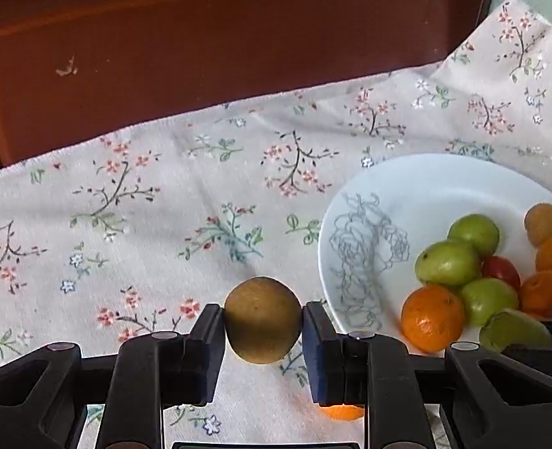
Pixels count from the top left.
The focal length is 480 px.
What's the range from the camera to the spot at 545,23? In cm, please. Leave out the unit.
Answer: 35
Checking: how far is the spot at 233,0 from my camera right now? In cm, please. Leave out the unit.
Answer: 29
Which one is more in the foreground, the spot at 203,39 or the spot at 25,386?
Answer: spot at 25,386
Quick check: how far is the spot at 203,39 from the spot at 25,386? In cm, please. Leave out the unit.
Answer: 27
Find the depth of the spot at 272,57. In cm, please. Leave out the unit.
Answer: 34
What is the depth value of the spot at 331,148? In cm, please. Leave out the unit.
Answer: 33
The spot at 104,185: more than 10 centimeters from the lens or not?
Answer: yes
